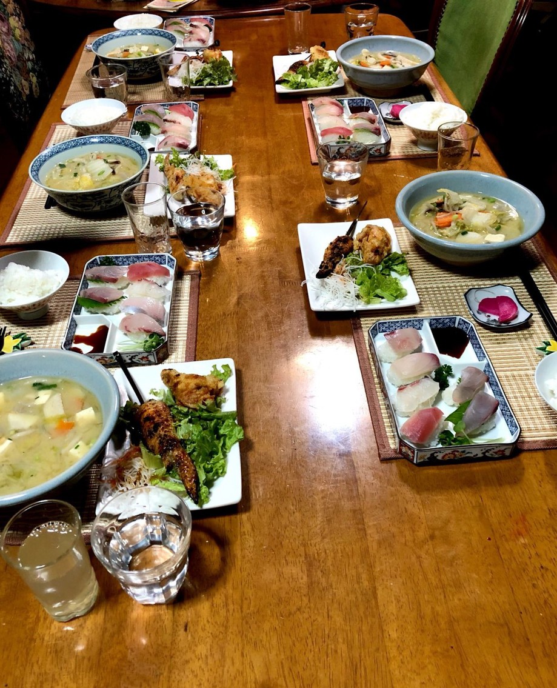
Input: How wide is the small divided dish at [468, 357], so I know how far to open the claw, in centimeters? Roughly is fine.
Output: 13 cm.
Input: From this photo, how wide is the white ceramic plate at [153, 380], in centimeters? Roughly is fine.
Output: 18 cm.
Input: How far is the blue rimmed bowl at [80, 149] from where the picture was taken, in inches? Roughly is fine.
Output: 51 in.
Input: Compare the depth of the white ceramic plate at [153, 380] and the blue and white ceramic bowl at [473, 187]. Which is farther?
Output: The blue and white ceramic bowl.
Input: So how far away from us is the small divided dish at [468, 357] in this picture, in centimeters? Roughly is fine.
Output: 97 cm.
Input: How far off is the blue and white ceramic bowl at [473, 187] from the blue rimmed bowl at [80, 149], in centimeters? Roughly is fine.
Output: 63 cm.
